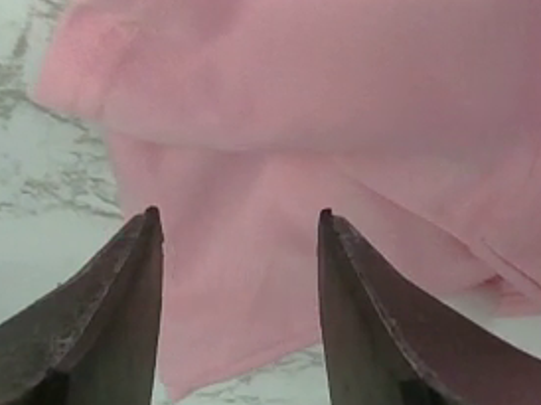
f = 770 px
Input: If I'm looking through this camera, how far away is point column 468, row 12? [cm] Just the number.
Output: 17.3
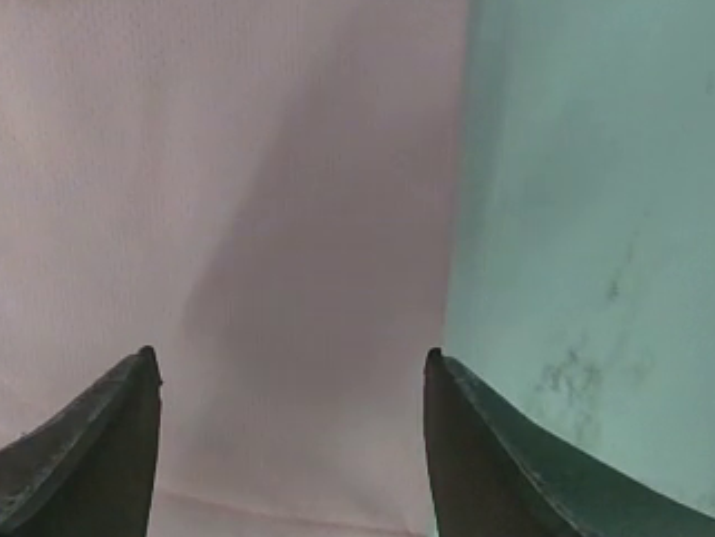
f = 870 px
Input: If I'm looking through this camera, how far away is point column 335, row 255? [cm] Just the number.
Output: 16.9
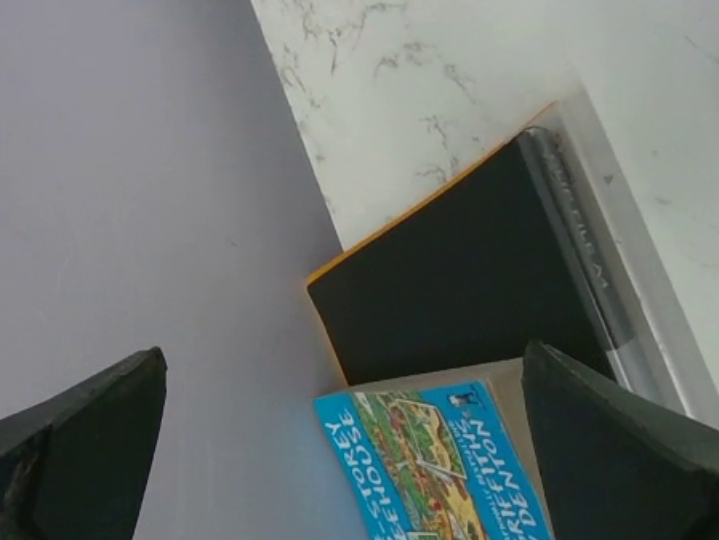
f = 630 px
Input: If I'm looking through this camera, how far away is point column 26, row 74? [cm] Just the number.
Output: 38.7
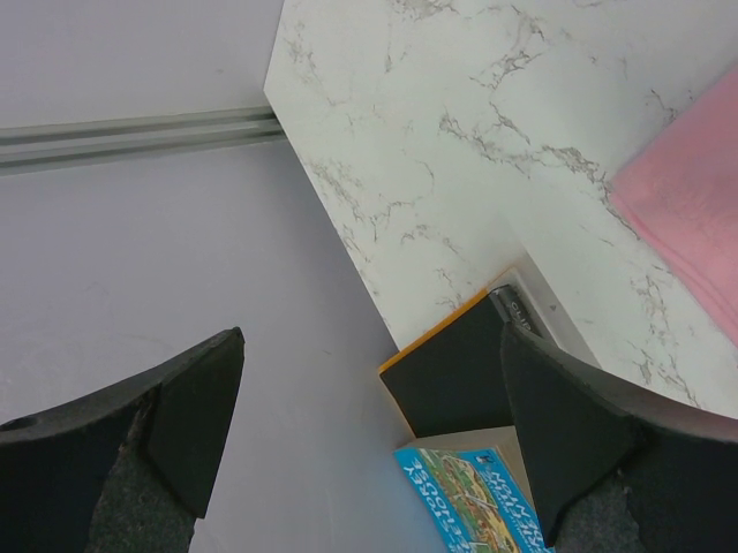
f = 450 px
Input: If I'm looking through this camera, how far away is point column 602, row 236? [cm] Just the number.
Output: 24.0
